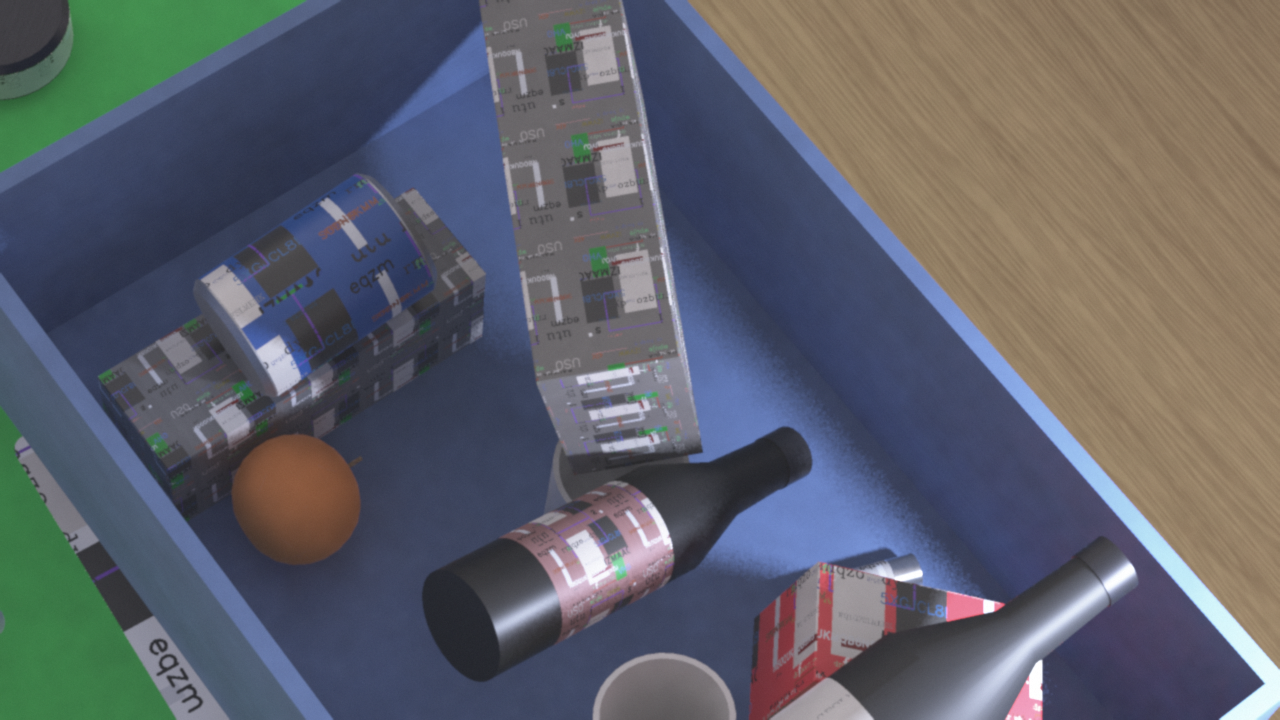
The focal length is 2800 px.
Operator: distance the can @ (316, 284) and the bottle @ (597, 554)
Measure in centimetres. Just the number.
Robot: 21
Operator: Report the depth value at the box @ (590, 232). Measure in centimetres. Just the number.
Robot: 135
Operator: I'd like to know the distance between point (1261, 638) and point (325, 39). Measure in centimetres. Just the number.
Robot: 117
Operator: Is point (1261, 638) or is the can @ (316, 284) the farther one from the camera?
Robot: point (1261, 638)
